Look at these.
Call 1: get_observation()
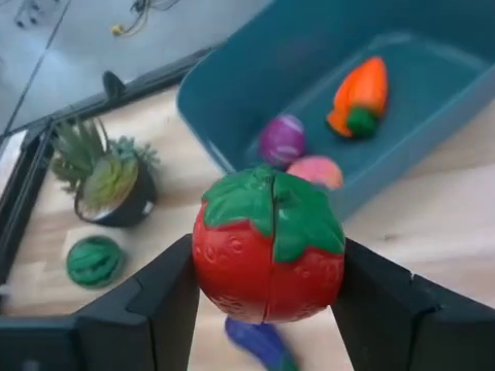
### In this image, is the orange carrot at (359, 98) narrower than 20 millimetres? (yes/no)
No.

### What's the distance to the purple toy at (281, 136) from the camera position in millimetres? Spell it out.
Three hundred thirty millimetres.

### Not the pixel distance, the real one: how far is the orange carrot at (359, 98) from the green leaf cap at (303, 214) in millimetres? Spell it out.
Two hundred eighty-four millimetres.

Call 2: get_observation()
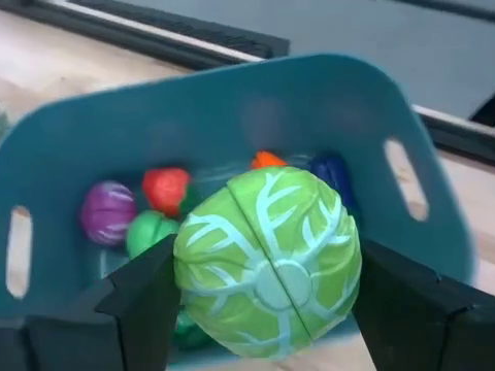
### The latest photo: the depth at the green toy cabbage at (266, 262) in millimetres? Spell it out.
Seventy-nine millimetres.

